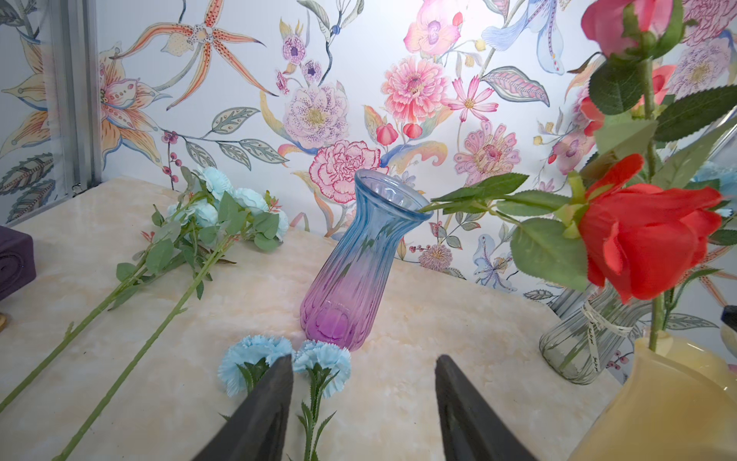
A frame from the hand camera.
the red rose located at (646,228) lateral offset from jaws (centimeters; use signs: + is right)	15.0
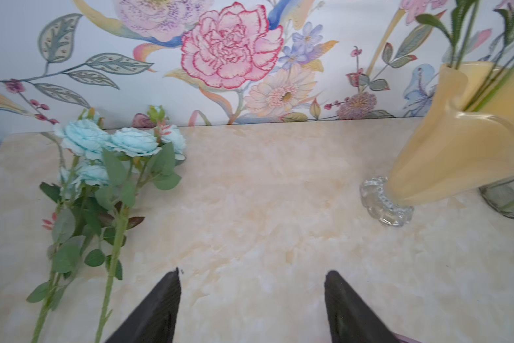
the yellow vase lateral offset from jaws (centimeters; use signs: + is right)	21.6
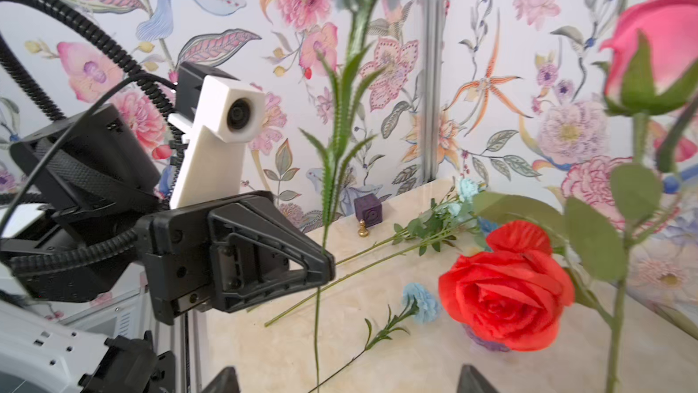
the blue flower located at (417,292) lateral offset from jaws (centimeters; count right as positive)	11.9
